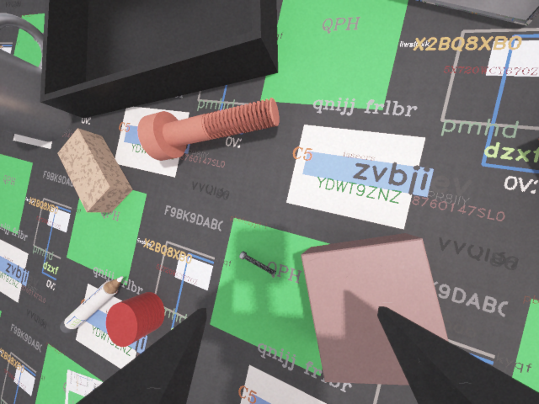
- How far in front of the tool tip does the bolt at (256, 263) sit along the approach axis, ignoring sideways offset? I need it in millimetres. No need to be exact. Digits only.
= 86
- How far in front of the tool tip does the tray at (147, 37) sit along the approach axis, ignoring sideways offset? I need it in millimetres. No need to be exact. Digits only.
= 198
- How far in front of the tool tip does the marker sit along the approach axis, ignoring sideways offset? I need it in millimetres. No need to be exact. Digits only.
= 115
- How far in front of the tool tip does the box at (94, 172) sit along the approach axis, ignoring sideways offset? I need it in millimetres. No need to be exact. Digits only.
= 143
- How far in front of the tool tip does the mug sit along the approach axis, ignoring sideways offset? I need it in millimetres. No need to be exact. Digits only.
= 180
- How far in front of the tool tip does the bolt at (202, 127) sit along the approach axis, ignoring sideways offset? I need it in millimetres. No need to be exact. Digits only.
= 111
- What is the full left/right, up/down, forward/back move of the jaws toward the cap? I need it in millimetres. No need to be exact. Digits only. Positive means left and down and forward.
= [113, 76, 80]
